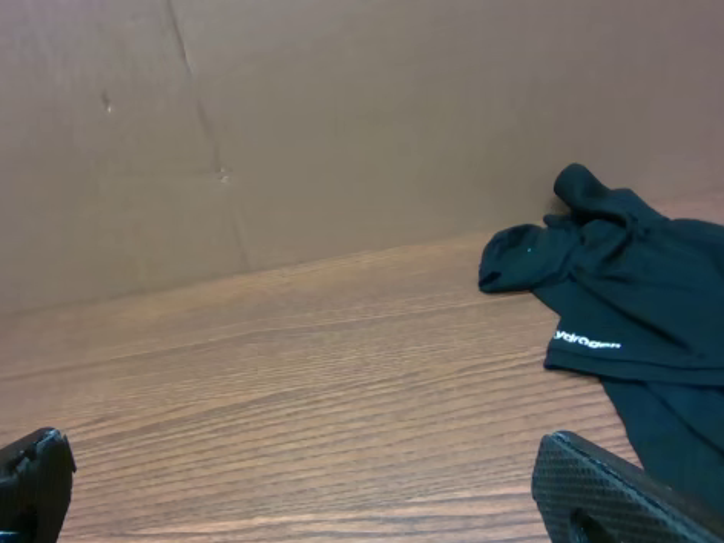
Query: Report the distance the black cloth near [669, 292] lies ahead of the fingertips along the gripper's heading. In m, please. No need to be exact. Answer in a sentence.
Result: The along-axis distance from the fingertips to the black cloth near [669, 292] works out to 0.27 metres.
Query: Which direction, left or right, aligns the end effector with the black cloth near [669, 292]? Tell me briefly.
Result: The black cloth near [669, 292] lies to the gripper's right.
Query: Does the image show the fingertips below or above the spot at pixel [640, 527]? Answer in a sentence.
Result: The fingertips appear above the spot at pixel [640, 527] in the image.
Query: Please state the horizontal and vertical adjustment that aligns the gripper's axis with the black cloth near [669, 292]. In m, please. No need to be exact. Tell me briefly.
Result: It's 0.28 metres right and 0.10 metres down.
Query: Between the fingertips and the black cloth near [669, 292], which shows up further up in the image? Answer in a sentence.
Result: The black cloth near [669, 292] is further up in the image.
